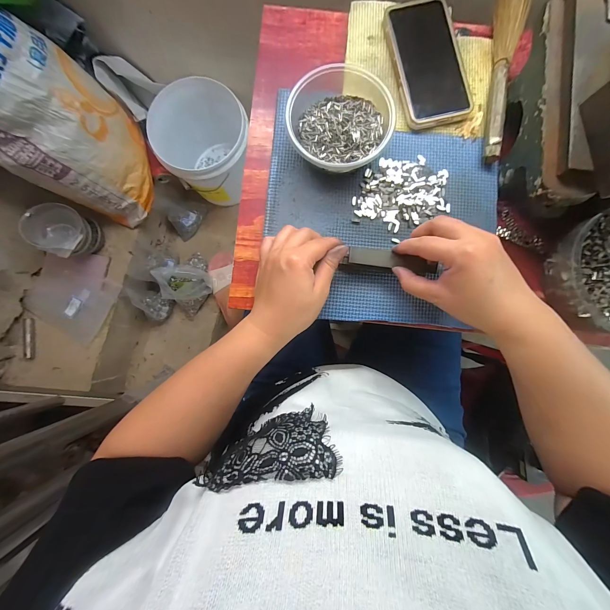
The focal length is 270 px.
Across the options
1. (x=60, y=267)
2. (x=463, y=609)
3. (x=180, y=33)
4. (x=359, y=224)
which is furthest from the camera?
(x=60, y=267)

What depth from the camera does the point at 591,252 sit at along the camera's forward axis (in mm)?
302

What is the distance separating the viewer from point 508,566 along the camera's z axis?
151 mm

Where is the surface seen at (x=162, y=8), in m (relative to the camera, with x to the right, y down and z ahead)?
(-0.310, -0.646, 0.594)

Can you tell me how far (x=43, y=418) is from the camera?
685mm

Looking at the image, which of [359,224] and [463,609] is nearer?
[463,609]

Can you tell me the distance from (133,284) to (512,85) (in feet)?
3.246

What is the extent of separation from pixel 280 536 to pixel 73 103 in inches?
33.73

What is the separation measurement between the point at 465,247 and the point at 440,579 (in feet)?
0.725

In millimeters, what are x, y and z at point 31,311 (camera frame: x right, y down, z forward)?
(-846, 20, 844)

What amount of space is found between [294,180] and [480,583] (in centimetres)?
36.9

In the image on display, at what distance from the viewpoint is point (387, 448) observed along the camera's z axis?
0.210m

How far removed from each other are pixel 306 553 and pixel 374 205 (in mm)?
318

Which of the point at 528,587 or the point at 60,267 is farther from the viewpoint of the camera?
the point at 60,267

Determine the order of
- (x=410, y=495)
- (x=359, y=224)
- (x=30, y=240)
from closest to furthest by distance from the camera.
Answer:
(x=410, y=495)
(x=359, y=224)
(x=30, y=240)

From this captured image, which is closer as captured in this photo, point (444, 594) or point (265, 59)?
point (444, 594)

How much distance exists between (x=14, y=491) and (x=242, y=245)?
1.927ft

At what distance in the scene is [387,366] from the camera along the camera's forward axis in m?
0.472

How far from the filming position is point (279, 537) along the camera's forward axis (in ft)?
0.522

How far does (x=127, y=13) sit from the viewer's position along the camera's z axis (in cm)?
63.5

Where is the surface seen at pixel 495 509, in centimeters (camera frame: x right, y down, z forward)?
(12.0, 12.9, 17.2)

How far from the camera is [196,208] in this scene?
3.190ft

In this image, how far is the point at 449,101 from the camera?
32.7cm
